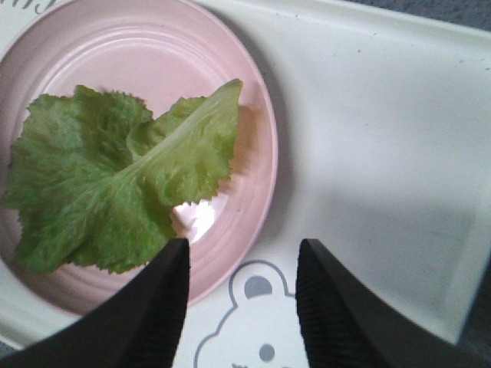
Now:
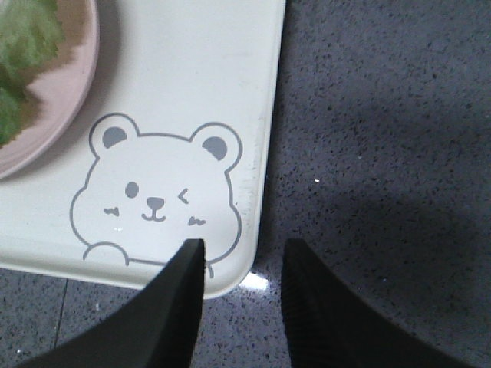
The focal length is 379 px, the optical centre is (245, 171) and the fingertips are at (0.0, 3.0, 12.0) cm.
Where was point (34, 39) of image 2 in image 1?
[197, 175]
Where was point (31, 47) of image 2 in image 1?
[192, 184]
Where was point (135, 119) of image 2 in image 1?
[285, 275]
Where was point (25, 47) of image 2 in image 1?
[185, 180]
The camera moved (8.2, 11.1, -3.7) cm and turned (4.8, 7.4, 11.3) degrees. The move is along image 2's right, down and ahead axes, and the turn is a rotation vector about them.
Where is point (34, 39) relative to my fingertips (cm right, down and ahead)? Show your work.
Same point in image 1: (197, 175)
Lens distortion: small
With the camera's turn undone = (197, 175) rotated by (-4.8, -7.4, -11.3) degrees = (151, 222)
Shift in y = 222 - 39 = 183 px
Pixels from centre = 222 - 171 = 51 px
Depth = (focal length × move down - pixels from centre × move ahead) / shift = (379 × 11.1 - 51 × (-3.7)) / 183 = (4206.9 - (-188.7)) / 183 = 4395.6 / 183 = 24.0 cm
Right of the camera ≈ -13.1 cm
Down from the camera ≈ -8.2 cm
Offset = (right, down, depth) - fingertips = (-13.1, -8.2, 24.0) - (0.0, 3.0, 12.0) = (-13.1, -11.2, 12.0) cm
Between the fingers? no
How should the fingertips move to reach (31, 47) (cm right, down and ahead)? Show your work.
Same point in image 1: (192, 184)
Lens distortion: small
With the camera's turn undone = (192, 184) rotated by (-4.8, -7.4, -11.3) degrees = (148, 232)
Shift in y = 232 - 47 = 185 px
Pixels from centre = 232 - 171 = 61 px
Depth = (focal length × move down - pixels from centre × move ahead) / shift = (379 × 11.1 - 61 × (-3.7)) / 185 = (4206.9 - (-225.7)) / 185 = 4432.6 / 185 = 24.0 cm
Right of the camera ≈ -13.3 cm
Down from the camera ≈ -7.7 cm
Offset = (right, down, depth) - fingertips = (-13.3, -7.7, 24.0) - (0.0, 3.0, 12.0) = (-13.3, -10.7, 12.0) cm
Between the fingers? no
